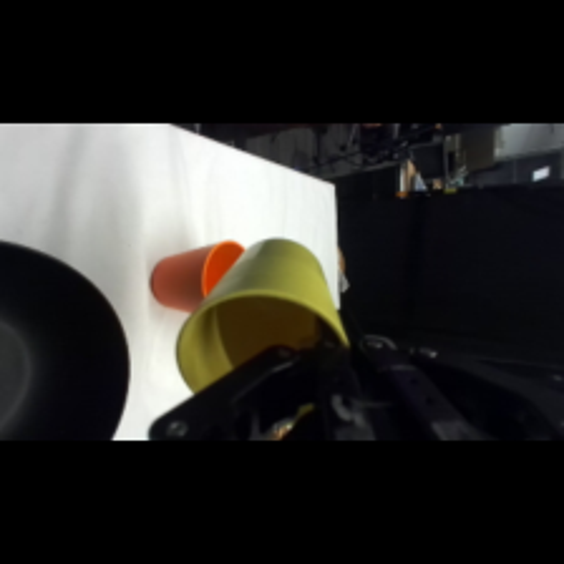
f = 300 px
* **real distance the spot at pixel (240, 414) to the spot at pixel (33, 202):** 247 mm
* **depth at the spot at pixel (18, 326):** 216 mm
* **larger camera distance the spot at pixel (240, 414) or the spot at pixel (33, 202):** the spot at pixel (33, 202)
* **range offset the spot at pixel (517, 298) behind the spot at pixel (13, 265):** 1240 mm
